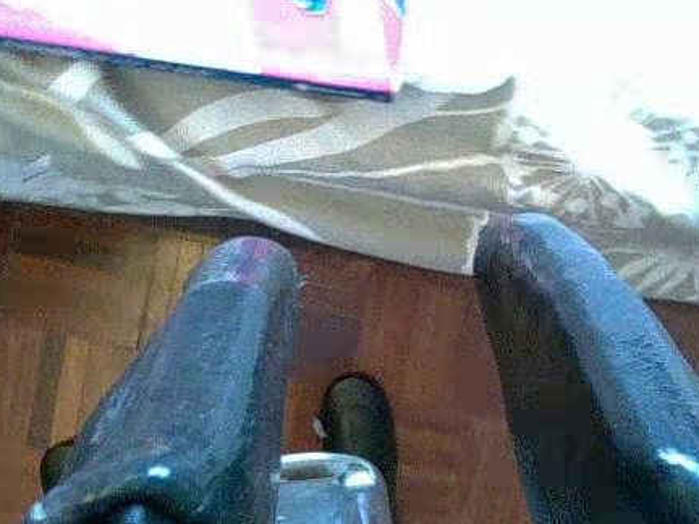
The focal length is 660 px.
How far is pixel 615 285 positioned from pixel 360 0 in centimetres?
18.4

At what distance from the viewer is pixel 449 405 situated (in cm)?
66.8

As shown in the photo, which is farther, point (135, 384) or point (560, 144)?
point (560, 144)

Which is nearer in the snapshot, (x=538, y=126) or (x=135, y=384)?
(x=135, y=384)

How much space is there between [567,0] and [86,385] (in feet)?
2.046

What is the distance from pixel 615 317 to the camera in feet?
0.217

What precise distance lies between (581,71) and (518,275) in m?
0.191

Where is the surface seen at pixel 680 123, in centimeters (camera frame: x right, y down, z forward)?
(13.0, -5.4, 25.1)

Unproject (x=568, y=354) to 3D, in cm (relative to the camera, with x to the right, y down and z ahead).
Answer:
(2.3, 1.0, 6.6)

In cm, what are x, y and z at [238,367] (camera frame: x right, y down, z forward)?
(-1.1, 1.0, 6.3)

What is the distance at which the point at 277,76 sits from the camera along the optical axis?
0.232 meters

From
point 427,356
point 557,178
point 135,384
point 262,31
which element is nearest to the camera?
point 135,384

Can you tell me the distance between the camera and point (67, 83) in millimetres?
253

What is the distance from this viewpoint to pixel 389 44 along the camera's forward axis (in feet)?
0.758

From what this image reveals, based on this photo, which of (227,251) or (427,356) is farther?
(427,356)

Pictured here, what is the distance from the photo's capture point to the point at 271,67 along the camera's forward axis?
0.756 feet

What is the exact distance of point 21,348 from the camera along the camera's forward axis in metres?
0.702

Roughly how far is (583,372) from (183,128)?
22.9 centimetres

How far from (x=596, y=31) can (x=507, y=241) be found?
0.614 feet

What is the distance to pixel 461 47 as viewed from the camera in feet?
0.793

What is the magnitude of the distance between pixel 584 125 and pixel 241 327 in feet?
0.735

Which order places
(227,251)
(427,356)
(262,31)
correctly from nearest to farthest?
1. (227,251)
2. (262,31)
3. (427,356)

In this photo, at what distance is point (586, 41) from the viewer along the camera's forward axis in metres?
0.242
